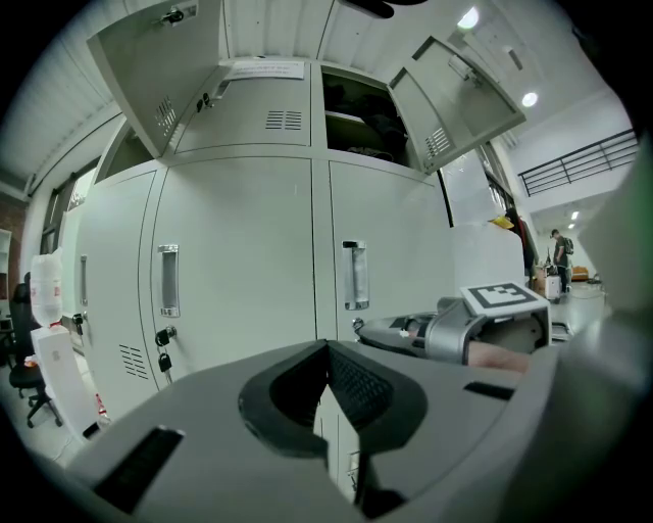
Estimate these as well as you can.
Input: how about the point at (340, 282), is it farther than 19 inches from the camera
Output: no
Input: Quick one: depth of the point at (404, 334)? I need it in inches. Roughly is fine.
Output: 5 inches
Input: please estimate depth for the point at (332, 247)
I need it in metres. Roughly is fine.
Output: 0.23 metres
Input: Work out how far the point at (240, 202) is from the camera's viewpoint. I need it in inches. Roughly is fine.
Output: 8 inches
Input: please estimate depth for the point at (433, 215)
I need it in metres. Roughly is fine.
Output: 0.29 metres
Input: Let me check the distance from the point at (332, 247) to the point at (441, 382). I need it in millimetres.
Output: 202 millimetres
